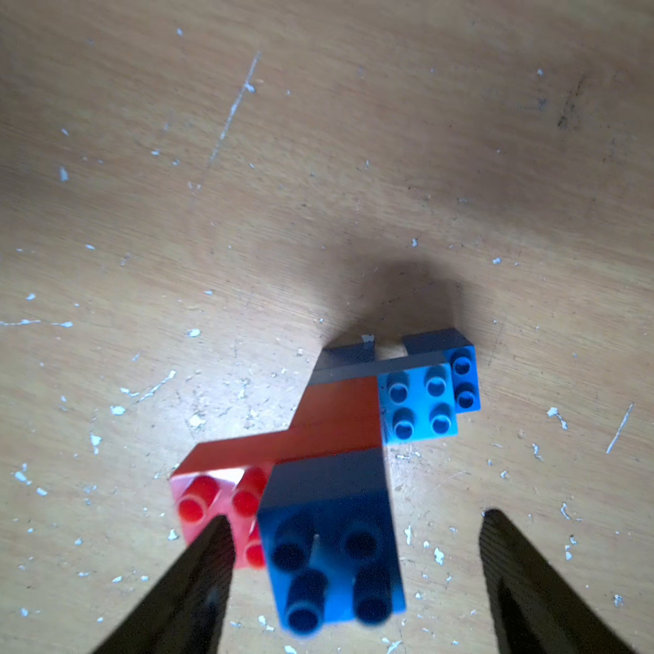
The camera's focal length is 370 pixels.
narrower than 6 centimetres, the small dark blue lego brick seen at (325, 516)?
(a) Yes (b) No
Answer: (a) Yes
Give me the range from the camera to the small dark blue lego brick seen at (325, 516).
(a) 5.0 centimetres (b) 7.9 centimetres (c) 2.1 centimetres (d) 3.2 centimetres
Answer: (b) 7.9 centimetres
